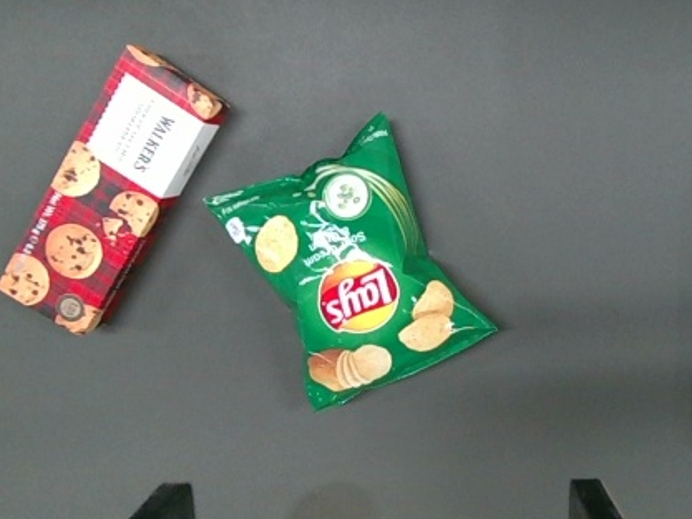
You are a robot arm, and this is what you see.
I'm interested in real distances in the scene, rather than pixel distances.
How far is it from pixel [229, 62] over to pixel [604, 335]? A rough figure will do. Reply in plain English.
Somewhere around 38 centimetres.

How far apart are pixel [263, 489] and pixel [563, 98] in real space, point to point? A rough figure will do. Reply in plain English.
Straight line: 43 centimetres.

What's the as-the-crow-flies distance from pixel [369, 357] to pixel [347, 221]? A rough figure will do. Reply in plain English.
Just about 11 centimetres.

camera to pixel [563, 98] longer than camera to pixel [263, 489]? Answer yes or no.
no

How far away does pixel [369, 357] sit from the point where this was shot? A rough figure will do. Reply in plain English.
52 centimetres or so.

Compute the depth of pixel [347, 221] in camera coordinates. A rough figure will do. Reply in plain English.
49 centimetres, roughly.

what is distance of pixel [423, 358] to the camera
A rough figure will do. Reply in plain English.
About 52 centimetres.

